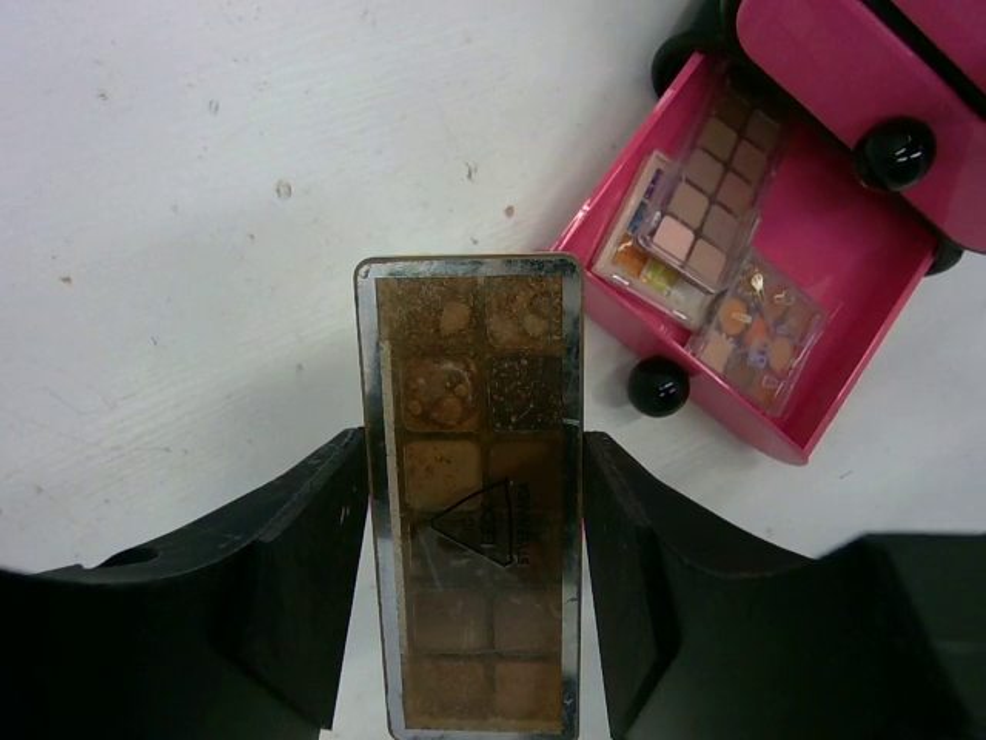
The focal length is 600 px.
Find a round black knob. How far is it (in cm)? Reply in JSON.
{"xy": [895, 154], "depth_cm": 24.3}
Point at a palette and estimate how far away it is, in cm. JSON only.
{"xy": [764, 327], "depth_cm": 31.4}
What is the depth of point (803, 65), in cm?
24.8
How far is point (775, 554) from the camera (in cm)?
7.3
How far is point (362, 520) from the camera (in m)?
0.140
